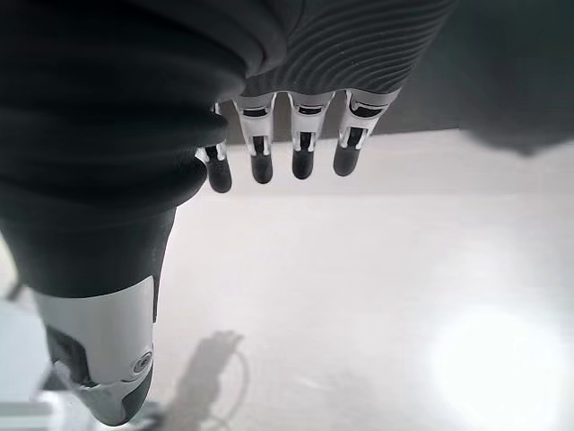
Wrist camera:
1. Need depth of point (63,396) from the camera. Round it.
Roughly 16 in from the viewpoint.
